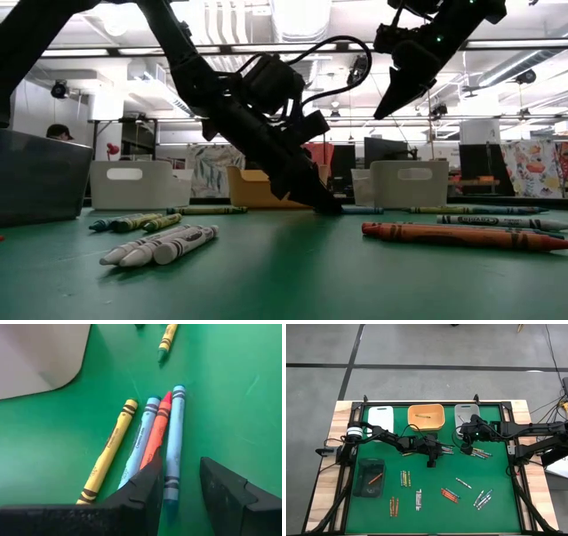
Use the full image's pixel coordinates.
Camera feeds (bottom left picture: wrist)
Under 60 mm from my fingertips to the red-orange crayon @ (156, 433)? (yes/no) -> yes
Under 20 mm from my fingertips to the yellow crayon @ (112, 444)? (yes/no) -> no
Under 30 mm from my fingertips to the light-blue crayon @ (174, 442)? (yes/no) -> yes
